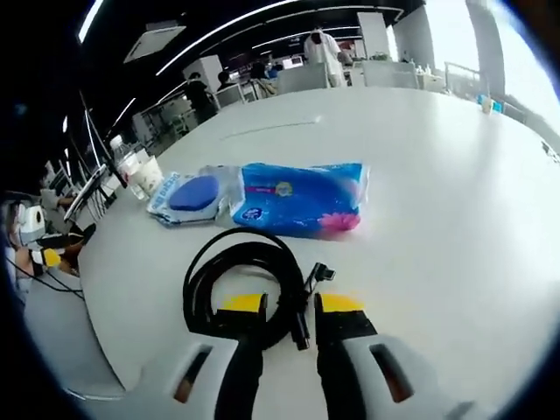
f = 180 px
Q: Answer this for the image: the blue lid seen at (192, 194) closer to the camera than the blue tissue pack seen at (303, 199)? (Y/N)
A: N
